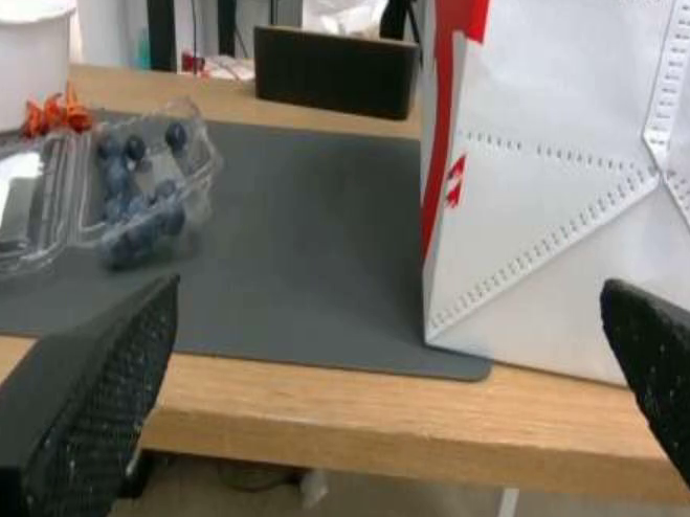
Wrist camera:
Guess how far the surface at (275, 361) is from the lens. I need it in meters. 0.259
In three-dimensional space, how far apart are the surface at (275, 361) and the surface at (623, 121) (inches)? 7.1
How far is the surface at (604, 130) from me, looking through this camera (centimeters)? 21.9
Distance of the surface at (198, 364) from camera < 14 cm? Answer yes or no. no
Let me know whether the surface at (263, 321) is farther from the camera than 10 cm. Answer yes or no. yes
